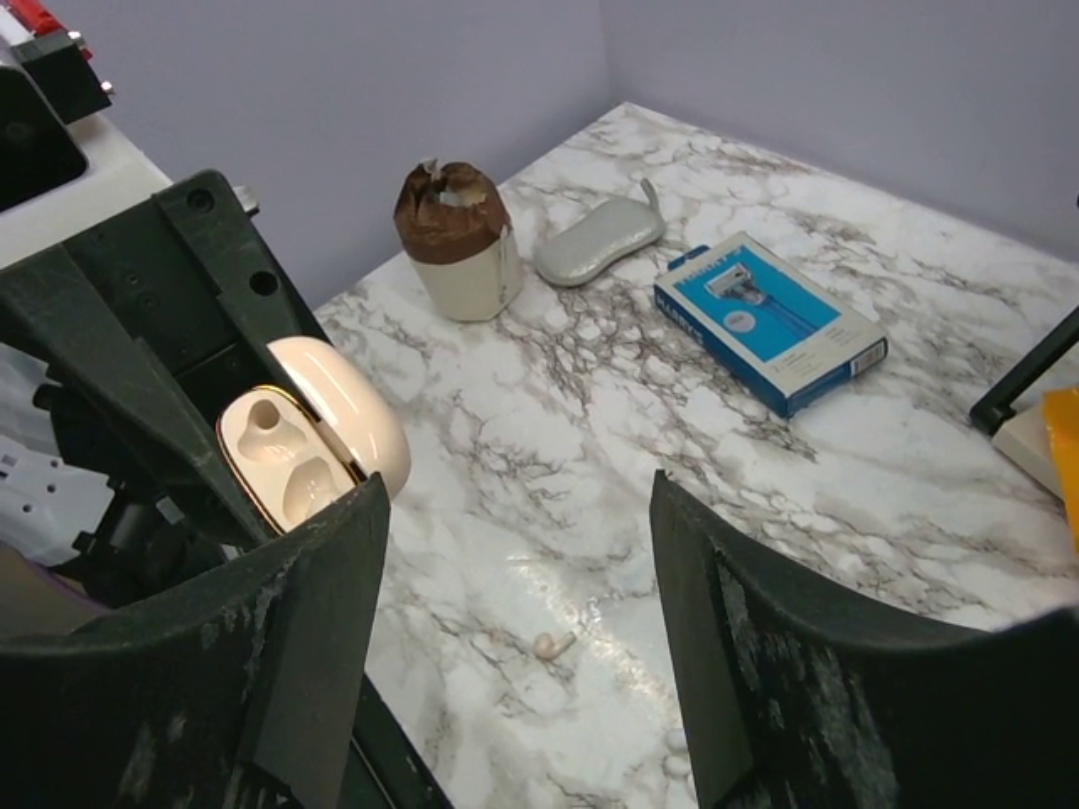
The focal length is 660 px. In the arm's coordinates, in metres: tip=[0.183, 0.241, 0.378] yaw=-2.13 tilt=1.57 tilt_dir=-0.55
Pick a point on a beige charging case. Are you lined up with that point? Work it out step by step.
Beige charging case: at (282, 462)
Spot straight below the gripper: (645, 793)
Error right in the picture ≈ -0.061 m
Error up in the picture ≈ 0.017 m
Picture right, in the arm's axes = (cos(yaw), sin(yaw)) = (cos(-2.13), sin(-2.13)) = (-0.531, -0.848)
Picture up, in the arm's axes = (-sin(yaw), cos(yaw)) = (0.848, -0.531)
Move = error right × picture right + error up × picture up = -0.061 × (-0.531, -0.848) + 0.017 × (0.848, -0.531) = (0.047, 0.043) m
Target = tip + move = (0.183, 0.241) + (0.047, 0.043) = (0.230, 0.284) m
Length of the move = √(0.047² + 0.043²) = 0.064 m
Lined up (within 0.02 m)? 0.064 ≥ 0.02, so no
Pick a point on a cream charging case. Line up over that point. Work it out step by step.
Cream charging case: at (358, 422)
Spot straight below the gripper: (645, 793)
Error right in the picture ≈ -0.041 m
Error up in the picture ≈ 0.025 m
Picture right, in the arm's axes = (cos(yaw), sin(yaw)) = (cos(-2.13), sin(-2.13)) = (-0.531, -0.848)
Picture up, in the arm's axes = (-sin(yaw), cos(yaw)) = (0.848, -0.531)
Move = error right × picture right + error up × picture up = -0.041 × (-0.531, -0.848) + 0.025 × (0.848, -0.531) = (0.043, 0.021) m
Target = tip + move = (0.183, 0.241) + (0.043, 0.021) = (0.226, 0.262) m
Length of the move = √(0.043² + 0.021²) = 0.048 m
Lined up before moving (within 0.02 m)? 0.048 ≥ 0.02, so no
